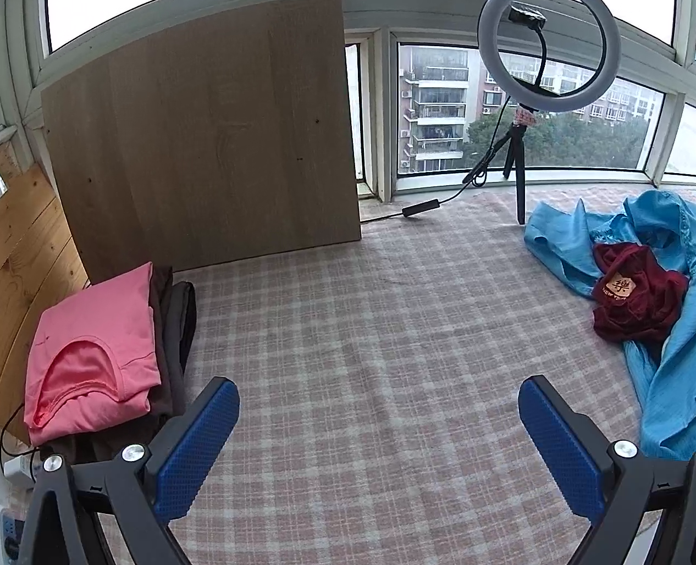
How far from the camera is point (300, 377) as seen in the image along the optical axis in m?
0.39

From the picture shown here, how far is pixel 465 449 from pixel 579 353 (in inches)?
8.35

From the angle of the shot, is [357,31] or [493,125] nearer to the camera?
[357,31]

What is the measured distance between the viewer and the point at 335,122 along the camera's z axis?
468 mm

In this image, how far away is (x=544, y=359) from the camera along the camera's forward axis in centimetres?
37.1

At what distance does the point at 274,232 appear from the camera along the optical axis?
21.55 inches

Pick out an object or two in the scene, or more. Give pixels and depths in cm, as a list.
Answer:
- wooden board (203, 138): 45.1 cm
- plaid cloth (385, 347): 41.5 cm

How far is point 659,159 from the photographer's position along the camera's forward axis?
25.72 inches

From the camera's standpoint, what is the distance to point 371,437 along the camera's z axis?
33.1cm

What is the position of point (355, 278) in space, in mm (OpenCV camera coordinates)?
(12, -5, 509)

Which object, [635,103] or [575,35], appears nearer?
[575,35]

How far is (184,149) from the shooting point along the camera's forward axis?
1.491ft

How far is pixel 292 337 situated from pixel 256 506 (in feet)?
0.72

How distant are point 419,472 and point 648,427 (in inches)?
11.03

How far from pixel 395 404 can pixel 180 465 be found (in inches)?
12.23

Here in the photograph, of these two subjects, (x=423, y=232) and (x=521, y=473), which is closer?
(x=521, y=473)

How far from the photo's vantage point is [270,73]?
416 mm

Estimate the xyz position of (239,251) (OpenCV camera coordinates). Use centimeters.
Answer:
(-18.6, -5.1, 55.7)
